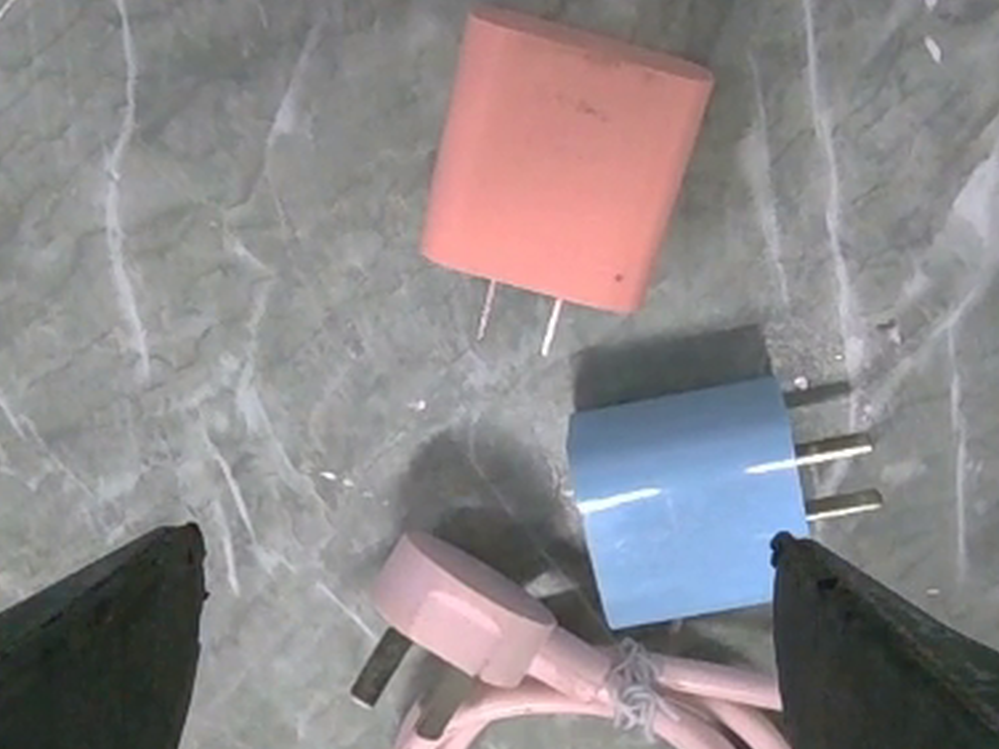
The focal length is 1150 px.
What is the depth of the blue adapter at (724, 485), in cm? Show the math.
Real span ≈ 4.2 cm
Edge pixels: (706, 390), (748, 604)
Apparent span = √((748 - 706)² + (604 - 390)²) = 218 px
Distance from the camera = focal length · real span / apparent span = 1150 · 4.2 / 218 = 22.2 cm
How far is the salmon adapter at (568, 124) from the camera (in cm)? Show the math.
Real span ≈ 4.4 cm
Edge pixels: (519, 289), (596, 32)
Apparent span = √((596 - 519)² + (289 - 32)²) = 268 px
Distance from the camera = focal length · real span / apparent span = 1150 · 4.4 / 268 = 18.9 cm
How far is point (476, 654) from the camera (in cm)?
22.2
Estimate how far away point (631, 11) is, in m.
0.21
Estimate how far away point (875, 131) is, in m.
0.21
